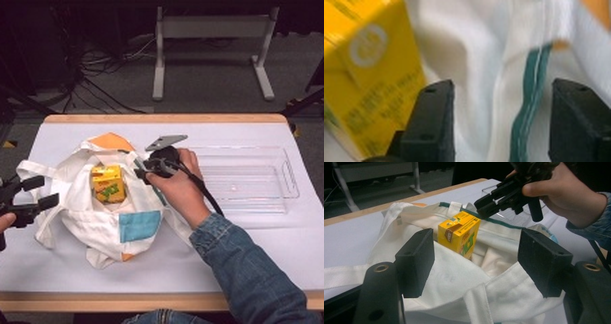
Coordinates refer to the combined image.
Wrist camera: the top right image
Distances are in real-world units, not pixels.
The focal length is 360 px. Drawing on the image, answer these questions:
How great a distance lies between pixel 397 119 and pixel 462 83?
0.032 metres

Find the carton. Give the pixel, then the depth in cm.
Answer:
(328, 42), 10.7 cm

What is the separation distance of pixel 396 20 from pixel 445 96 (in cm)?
4.0

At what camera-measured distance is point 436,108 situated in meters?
0.086

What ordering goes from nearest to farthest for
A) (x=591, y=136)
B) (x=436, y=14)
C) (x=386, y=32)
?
(x=591, y=136), (x=386, y=32), (x=436, y=14)

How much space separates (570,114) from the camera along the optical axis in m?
0.083

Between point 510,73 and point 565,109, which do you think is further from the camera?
point 510,73

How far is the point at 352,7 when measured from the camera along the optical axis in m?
0.115

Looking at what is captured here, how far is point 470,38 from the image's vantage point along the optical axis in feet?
0.516

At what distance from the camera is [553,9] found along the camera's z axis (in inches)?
4.93

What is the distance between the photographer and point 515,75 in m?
0.132

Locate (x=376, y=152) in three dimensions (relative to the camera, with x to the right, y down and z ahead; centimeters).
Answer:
(-3.8, 3.0, 15.0)

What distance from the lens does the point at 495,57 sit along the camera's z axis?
148 millimetres

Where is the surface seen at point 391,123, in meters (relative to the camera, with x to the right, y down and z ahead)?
(-0.031, 0.017, 0.148)

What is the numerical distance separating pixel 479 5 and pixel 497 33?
0.067ft

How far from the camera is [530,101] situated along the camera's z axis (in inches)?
4.85

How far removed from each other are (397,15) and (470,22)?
5.0cm

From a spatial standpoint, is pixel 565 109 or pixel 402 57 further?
pixel 402 57
